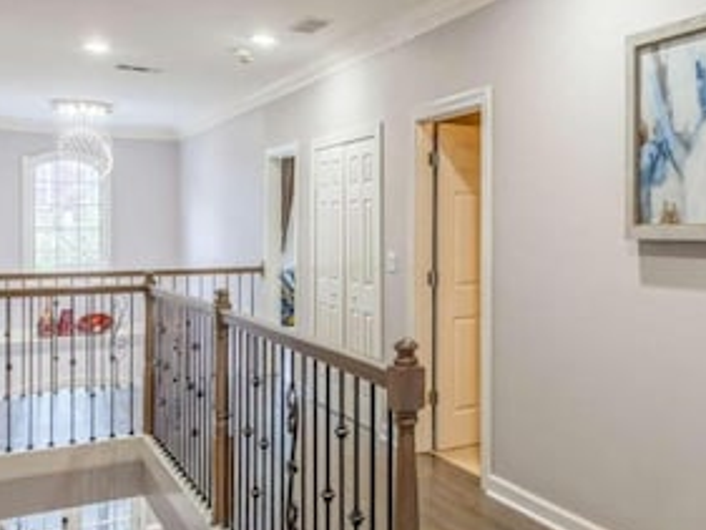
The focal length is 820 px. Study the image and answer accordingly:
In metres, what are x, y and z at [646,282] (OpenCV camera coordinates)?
(1.13, 0.07, 3.01)

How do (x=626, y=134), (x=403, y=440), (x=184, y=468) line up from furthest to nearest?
(x=184, y=468) > (x=626, y=134) > (x=403, y=440)

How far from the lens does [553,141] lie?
352 cm

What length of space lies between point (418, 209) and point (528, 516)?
1.84 meters

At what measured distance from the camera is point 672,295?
9.46 ft

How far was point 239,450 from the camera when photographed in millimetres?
3814

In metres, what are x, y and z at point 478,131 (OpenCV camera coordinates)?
(0.78, -0.81, 4.87)

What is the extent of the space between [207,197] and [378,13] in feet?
16.5

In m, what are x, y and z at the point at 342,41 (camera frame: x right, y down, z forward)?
(-0.05, -1.53, 5.57)

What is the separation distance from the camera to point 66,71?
23.4 feet

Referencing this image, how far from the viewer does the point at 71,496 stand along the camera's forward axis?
5.41 meters

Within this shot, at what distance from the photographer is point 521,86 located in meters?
3.75

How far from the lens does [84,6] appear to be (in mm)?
5026

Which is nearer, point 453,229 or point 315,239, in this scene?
point 453,229

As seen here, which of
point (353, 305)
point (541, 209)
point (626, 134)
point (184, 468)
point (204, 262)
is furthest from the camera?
point (204, 262)

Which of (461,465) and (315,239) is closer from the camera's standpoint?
(461,465)

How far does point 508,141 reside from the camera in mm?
3865

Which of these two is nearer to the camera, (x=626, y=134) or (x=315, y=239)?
(x=626, y=134)

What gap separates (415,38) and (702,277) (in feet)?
8.58

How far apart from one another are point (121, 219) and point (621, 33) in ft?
28.1

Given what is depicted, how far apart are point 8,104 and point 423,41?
5.89m

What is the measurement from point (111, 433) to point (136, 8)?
264cm

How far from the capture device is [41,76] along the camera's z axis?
7386mm
